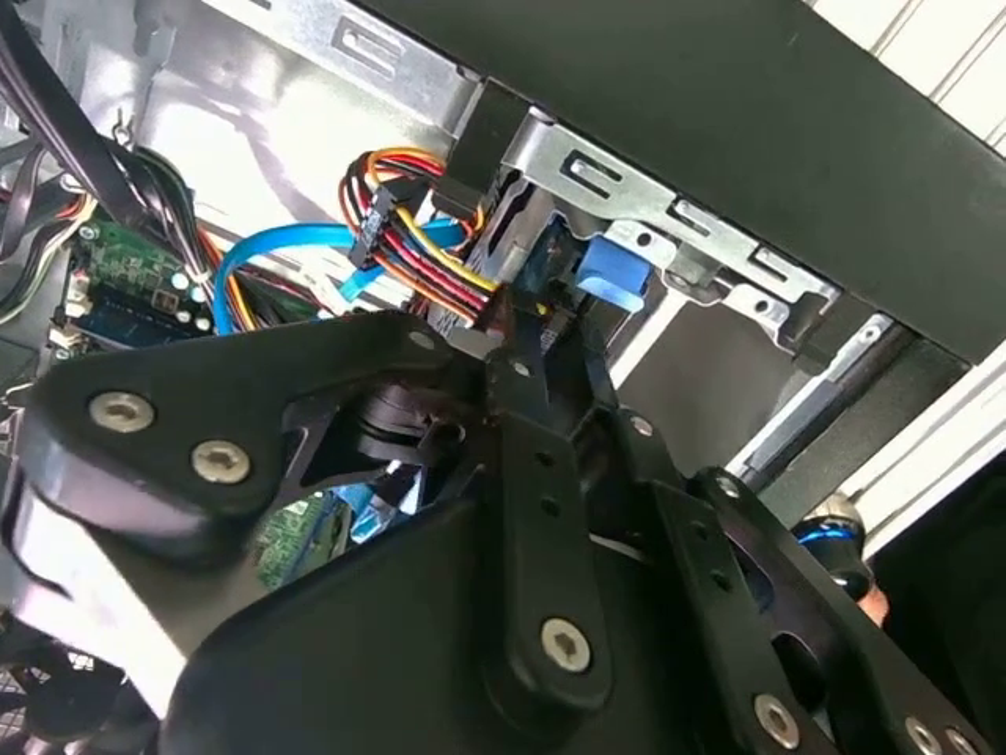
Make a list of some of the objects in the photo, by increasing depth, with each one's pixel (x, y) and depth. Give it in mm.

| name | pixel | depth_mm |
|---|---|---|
| blue plastic latch | [609, 272] | 146 |
| black cable bundle | [29, 84] | 148 |
| multicolored power cable | [404, 250] | 150 |
| black cable bundle | [161, 186] | 216 |
| black cable bundle | [44, 236] | 278 |

